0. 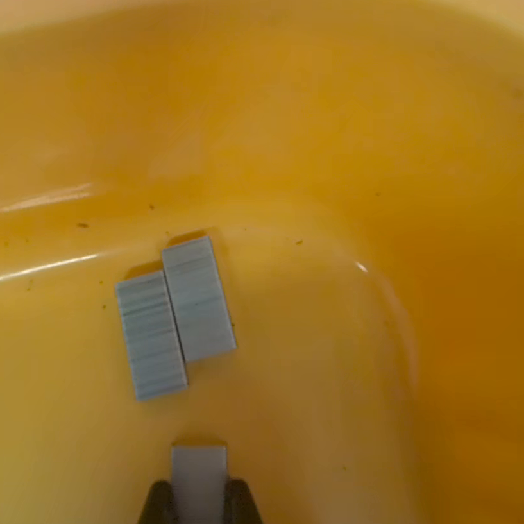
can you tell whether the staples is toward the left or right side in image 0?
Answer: Left.
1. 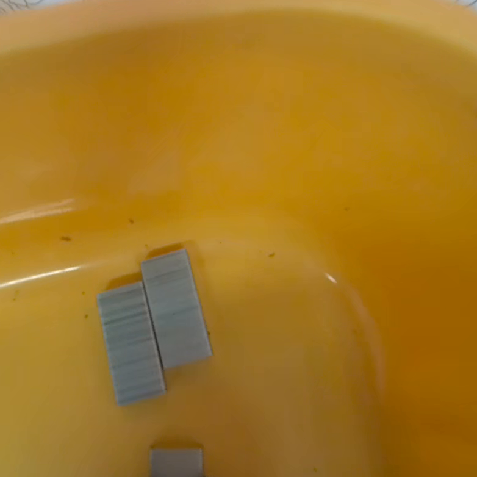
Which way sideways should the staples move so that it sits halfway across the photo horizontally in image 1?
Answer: Right.
